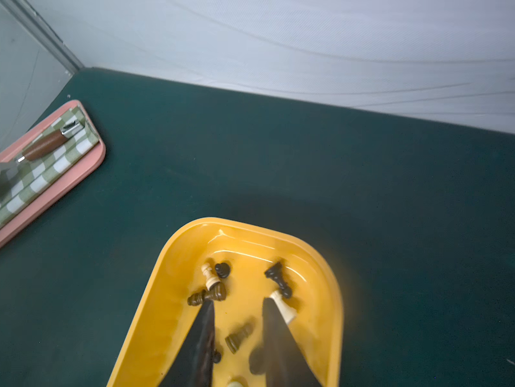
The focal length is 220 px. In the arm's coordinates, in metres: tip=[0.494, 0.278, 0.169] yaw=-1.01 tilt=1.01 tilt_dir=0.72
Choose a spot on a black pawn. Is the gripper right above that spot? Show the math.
Black pawn: at (273, 273)
Spot straight below the gripper: (267, 322)
Offset right in the picture: about 0.012 m
Offset up in the picture: about 0.041 m
Picture right, in the arm's axes = (cos(yaw), sin(yaw)) = (cos(-1.01), sin(-1.01)) = (0.532, -0.847)
Picture up, in the arm's axes = (-sin(yaw), cos(yaw)) = (0.847, 0.532)
Move = offset right * picture right + offset up * picture up = 0.012 * (0.532, -0.847) + 0.041 * (0.847, 0.532) = (0.041, 0.012) m
Goal = tip + move = (0.494, 0.278) + (0.041, 0.012) = (0.535, 0.290) m
Length of the move = sqrt(0.041^2 + 0.012^2) = 0.043 m
Lined up (within 0.02 m)? 0.043 >= 0.02, so no
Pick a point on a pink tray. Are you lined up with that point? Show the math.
Pink tray: at (91, 160)
Spot straight below the gripper: (267, 322)
Offset right in the picture: about -0.291 m
Offset up in the picture: about 0.231 m
Picture right, in the arm's axes = (cos(yaw), sin(yaw)) = (cos(-1.01), sin(-1.01)) = (0.532, -0.847)
Picture up, in the arm's axes = (-sin(yaw), cos(yaw)) = (0.847, 0.532)
Move = offset right * picture right + offset up * picture up = -0.291 * (0.532, -0.847) + 0.231 * (0.847, 0.532) = (0.041, 0.369) m
Goal = tip + move = (0.494, 0.278) + (0.041, 0.369) = (0.535, 0.647) m
Length of the move = sqrt(0.041^2 + 0.369^2) = 0.371 m
Lined up (within 0.02 m)? 0.371 >= 0.02, so no
